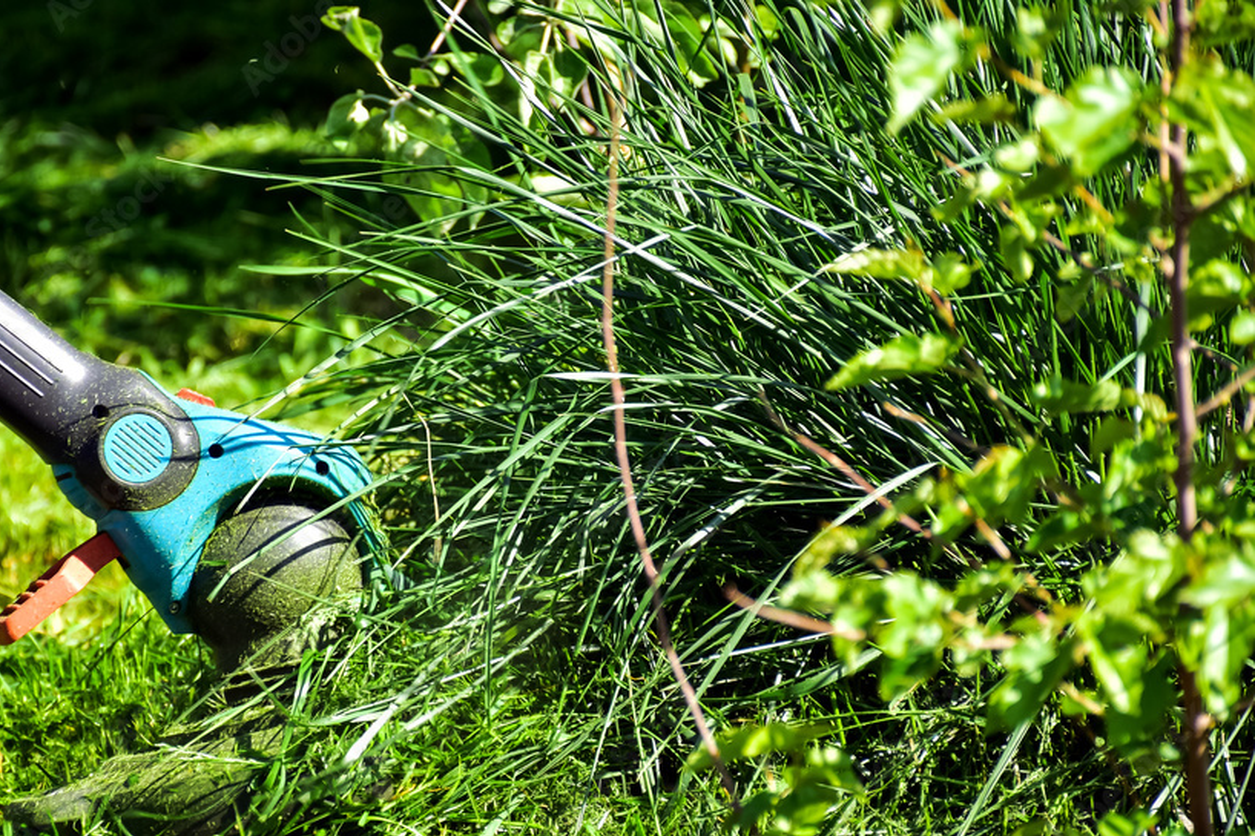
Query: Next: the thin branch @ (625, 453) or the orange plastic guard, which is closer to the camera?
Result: thin branch
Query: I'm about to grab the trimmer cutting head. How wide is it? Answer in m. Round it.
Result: 0.11
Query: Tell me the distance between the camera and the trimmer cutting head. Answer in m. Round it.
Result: 1.17
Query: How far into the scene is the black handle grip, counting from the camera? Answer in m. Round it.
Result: 1.16
